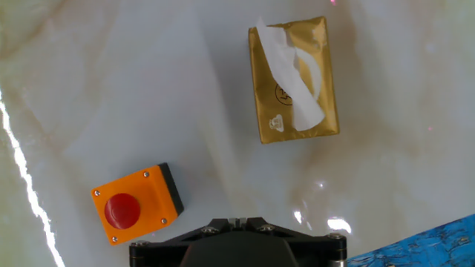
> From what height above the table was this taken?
About 43.6 cm.
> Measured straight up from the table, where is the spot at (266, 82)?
About 5.3 cm.
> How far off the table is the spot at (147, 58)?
About 0.0 cm.
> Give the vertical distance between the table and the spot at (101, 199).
About 6.5 cm.
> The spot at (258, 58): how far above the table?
About 5.3 cm.
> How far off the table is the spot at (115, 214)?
About 8.5 cm.
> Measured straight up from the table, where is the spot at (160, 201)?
About 6.2 cm.
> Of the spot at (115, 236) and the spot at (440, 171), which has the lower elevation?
The spot at (440, 171).
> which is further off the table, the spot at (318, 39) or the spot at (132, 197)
The spot at (132, 197).
